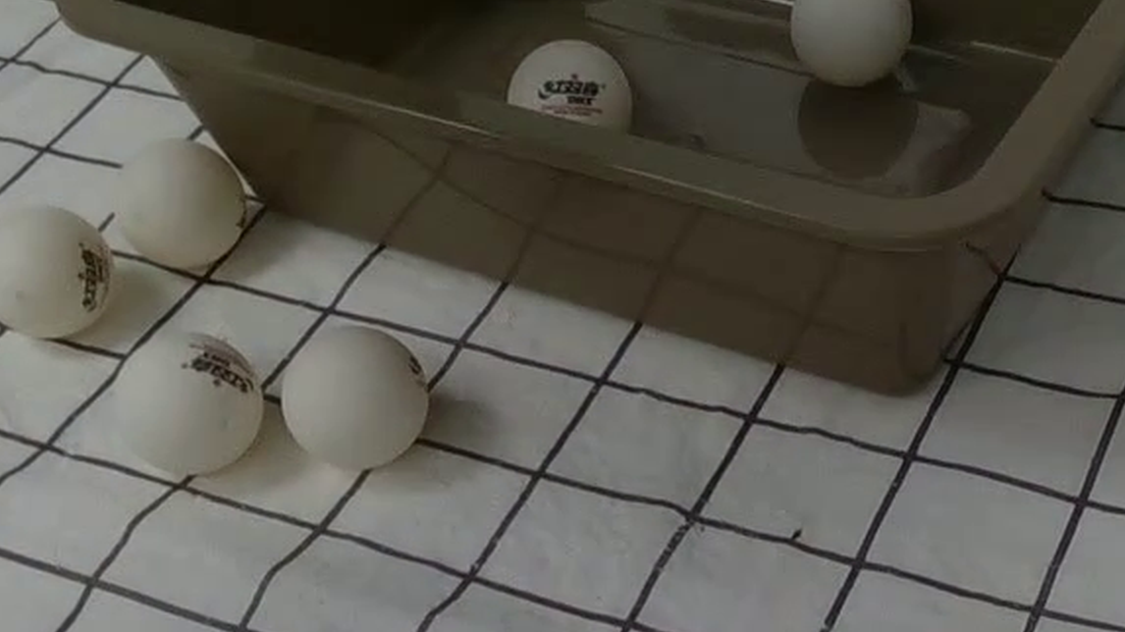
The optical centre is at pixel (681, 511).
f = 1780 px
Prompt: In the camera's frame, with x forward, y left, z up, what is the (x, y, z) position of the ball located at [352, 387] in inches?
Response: 19.5, 3.6, 1.4

